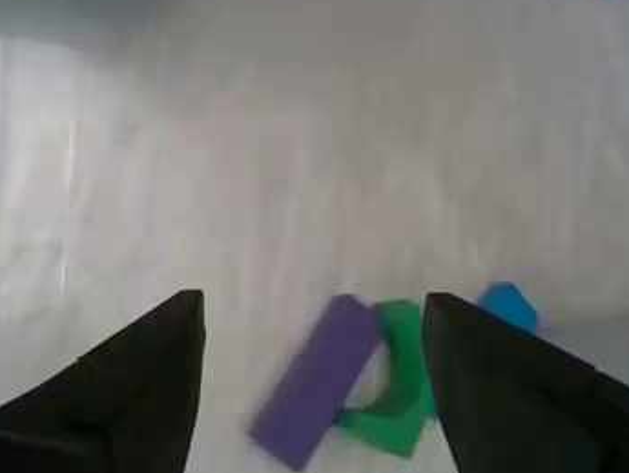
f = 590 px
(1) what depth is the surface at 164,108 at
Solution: 26.2 cm.
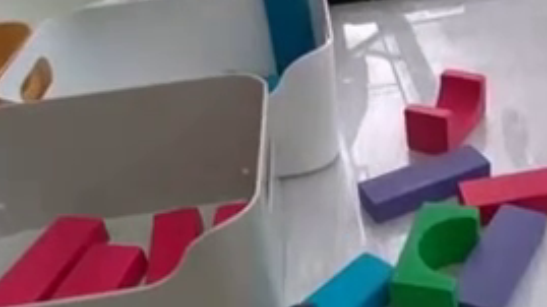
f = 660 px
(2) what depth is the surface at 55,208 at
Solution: 41.7 cm.
